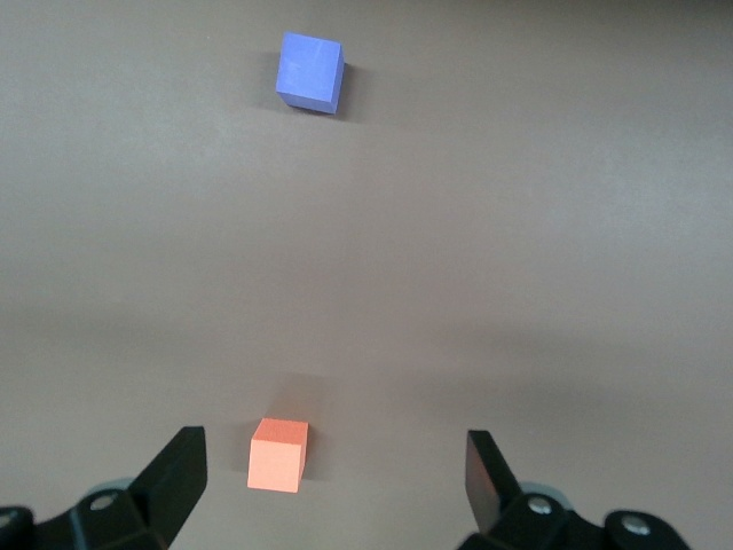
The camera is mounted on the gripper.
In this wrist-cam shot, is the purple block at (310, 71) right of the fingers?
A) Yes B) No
B
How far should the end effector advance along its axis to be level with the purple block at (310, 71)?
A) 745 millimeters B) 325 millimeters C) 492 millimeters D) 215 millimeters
B
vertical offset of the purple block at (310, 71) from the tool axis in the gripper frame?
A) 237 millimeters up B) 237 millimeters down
A
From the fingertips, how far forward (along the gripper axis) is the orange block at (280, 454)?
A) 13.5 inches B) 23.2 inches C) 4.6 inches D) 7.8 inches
A
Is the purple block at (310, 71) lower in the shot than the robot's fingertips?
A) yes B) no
B
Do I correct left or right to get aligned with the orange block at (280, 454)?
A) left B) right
A
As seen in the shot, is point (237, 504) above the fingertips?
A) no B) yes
A
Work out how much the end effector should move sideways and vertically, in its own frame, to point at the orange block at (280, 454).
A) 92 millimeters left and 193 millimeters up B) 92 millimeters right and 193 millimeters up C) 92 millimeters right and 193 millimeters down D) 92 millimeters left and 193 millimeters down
D
